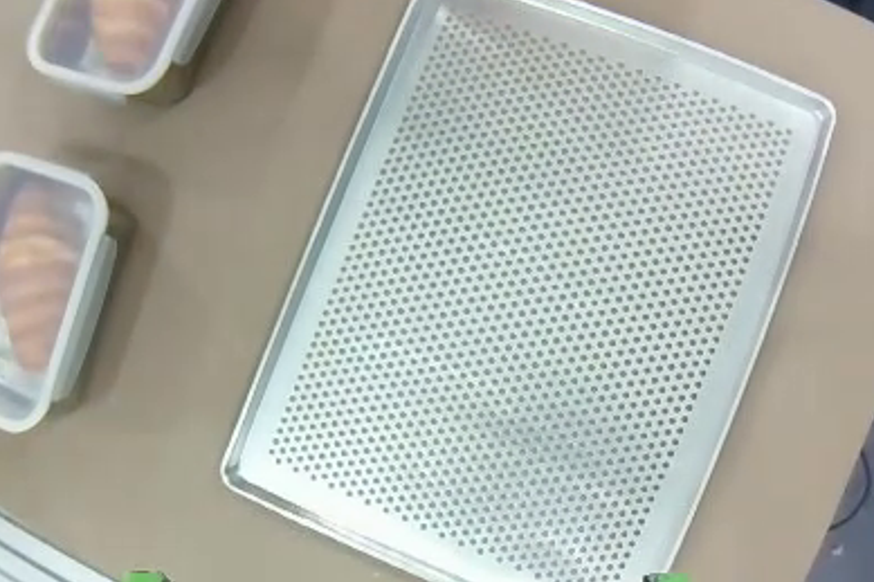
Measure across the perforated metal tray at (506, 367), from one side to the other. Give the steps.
Physical span ≈ 30.9 cm
Edges: (322, 218), (743, 386)
Apparent span = √((743 − 322)² + (386 − 218)²) = 453 px
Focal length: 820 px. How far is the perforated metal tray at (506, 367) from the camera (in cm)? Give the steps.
Depth = focal length × physical span ÷ apparent span = 820 × 30.9 ÷ 453 = 55.9 cm
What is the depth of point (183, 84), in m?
0.570
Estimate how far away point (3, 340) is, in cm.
60.3
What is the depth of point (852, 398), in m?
0.498
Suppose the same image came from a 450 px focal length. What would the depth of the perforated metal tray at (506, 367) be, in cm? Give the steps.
Depth = focal length × physical span ÷ apparent span = 450 × 30.9 ÷ 453 = 30.7 cm
